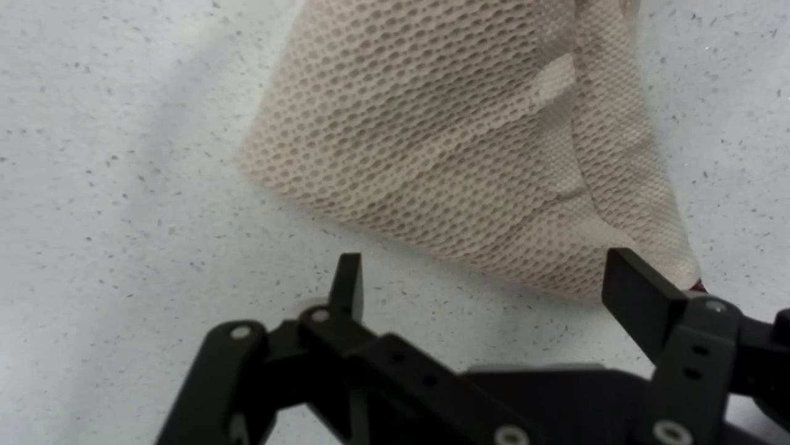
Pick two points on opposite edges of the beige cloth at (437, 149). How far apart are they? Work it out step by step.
Actual size ~ 19.5 cm
Edges: (241, 149), (652, 149)
Size in the image = 652 - 241 = 411 px
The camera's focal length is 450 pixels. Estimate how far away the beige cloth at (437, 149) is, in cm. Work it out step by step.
Distance from the camera = focal length * actual size / size in the image = 450 * 19.5 / 411 = 21.4 cm
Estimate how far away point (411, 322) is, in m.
0.269
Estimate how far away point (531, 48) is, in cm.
18.1
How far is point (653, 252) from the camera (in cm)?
24.1
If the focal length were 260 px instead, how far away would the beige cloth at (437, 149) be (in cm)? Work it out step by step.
Distance from the camera = focal length * actual size / size in the image = 260 * 19.5 / 411 = 12.3 cm
